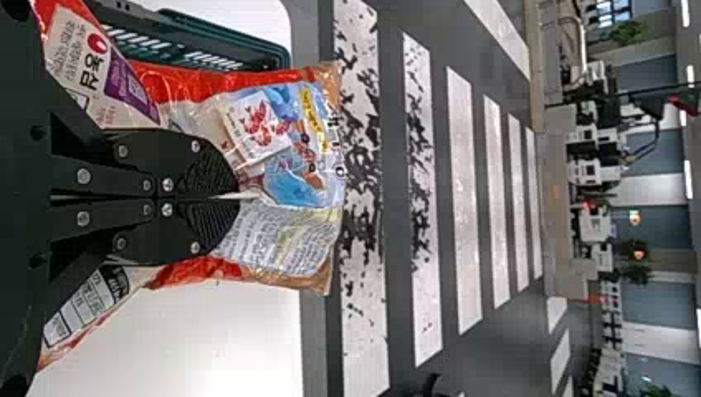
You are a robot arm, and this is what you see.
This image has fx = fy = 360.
Depth to the spot at pixel column 91, row 353, please.
0.3 m.
Seen from the camera, which is farther off, the spot at pixel column 71, row 373 or the spot at pixel column 622, row 260?
(A) the spot at pixel column 71, row 373 (B) the spot at pixel column 622, row 260
B
4 m: is the spot at pixel column 301, row 50 farther than that from the camera?
(A) Yes (B) No
B
Which is farther away in this picture, the spot at pixel column 410, row 222 or the spot at pixel column 591, row 118?
(A) the spot at pixel column 591, row 118 (B) the spot at pixel column 410, row 222
A
What's the distance from my viewpoint to the spot at pixel column 637, row 305?
(A) 11.4 m (B) 5.7 m
A
How far apart are the spot at pixel column 301, row 50 and the spot at pixel column 591, row 118 in real space, point to point?
(A) 14.8 m (B) 7.9 m
B
